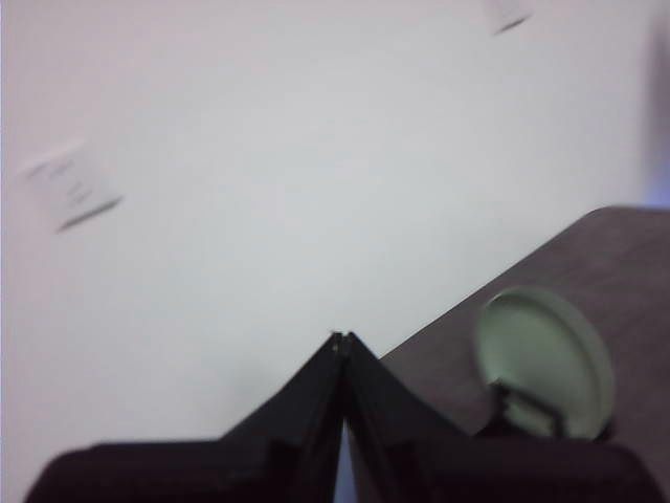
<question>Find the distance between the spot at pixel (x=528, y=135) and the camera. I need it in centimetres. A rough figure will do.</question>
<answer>103</answer>
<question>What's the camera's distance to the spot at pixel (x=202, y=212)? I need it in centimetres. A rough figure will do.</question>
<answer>75</answer>
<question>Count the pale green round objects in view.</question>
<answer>There is one pale green round object.</answer>
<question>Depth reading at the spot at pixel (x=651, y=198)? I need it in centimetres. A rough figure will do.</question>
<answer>126</answer>
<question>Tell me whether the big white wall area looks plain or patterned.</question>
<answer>plain</answer>
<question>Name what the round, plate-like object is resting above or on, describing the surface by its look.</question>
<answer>a dark brownish-grey surface</answer>
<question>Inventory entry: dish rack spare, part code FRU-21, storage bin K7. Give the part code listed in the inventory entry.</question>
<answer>FRU-21</answer>
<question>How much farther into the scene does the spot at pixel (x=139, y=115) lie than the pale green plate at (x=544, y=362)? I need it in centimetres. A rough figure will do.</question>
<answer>9</answer>
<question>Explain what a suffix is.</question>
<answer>A suffix is a group of letters added to the end of a word to change its meaning or form.</answer>
